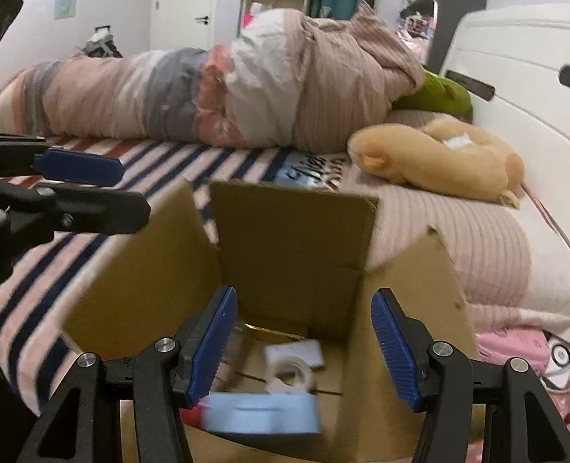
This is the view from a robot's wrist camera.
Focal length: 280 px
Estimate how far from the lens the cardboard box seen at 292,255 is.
23.0 centimeters
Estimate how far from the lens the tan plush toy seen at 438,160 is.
38.3 centimeters
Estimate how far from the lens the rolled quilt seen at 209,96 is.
59.5 centimeters
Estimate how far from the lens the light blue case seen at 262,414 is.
14.9 centimeters
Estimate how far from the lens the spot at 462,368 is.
6.2 centimeters
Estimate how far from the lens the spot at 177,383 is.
6.5 centimeters
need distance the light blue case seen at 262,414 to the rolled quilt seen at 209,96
64.2 centimeters
